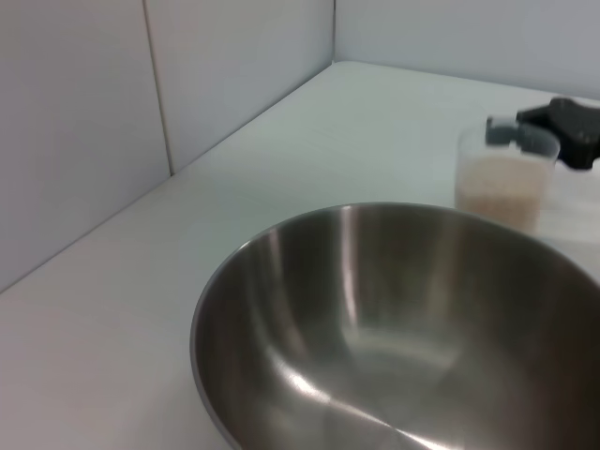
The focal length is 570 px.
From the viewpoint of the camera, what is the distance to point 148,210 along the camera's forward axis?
1.758 feet

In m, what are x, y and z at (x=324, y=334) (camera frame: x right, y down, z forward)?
(0.021, 0.072, 0.384)

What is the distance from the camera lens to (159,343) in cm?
39.9

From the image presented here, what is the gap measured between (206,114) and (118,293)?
9.60 inches

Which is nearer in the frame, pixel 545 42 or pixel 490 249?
pixel 490 249

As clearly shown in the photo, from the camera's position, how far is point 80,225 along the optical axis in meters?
0.50

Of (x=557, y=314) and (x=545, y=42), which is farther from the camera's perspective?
(x=545, y=42)

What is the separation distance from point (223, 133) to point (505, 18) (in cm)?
38.6

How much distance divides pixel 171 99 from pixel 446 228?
30.6 cm

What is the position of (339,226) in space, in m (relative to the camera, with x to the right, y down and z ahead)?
(0.031, -0.001, 0.385)

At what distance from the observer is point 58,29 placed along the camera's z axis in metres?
0.42

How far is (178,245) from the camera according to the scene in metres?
0.49

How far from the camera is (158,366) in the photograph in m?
0.38

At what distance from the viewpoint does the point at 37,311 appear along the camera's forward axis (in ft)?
1.41

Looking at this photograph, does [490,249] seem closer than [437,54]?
Yes

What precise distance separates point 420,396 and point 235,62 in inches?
16.64

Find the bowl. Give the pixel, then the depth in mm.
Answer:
[394,328], 394 mm

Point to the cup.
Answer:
[502, 183]

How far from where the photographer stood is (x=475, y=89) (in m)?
0.75
